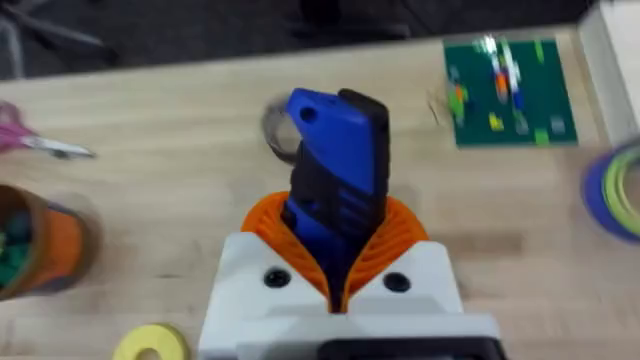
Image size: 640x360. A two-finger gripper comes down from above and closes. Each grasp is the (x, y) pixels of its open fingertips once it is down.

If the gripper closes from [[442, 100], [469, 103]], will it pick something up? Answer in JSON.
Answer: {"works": true}

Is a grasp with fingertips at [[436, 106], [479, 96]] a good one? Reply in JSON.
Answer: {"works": true}

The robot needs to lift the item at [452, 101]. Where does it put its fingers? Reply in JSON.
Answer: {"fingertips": [[435, 98], [477, 103]]}

